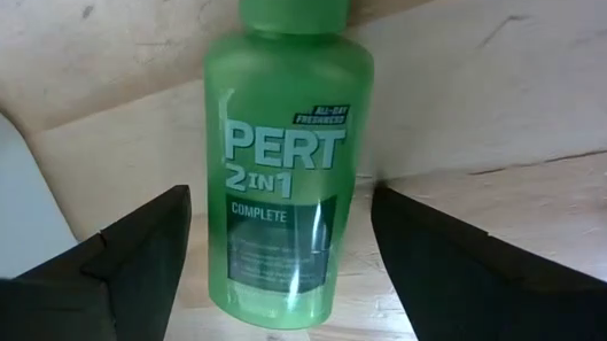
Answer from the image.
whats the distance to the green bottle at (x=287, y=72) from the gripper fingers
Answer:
Approx. 4.9 centimetres
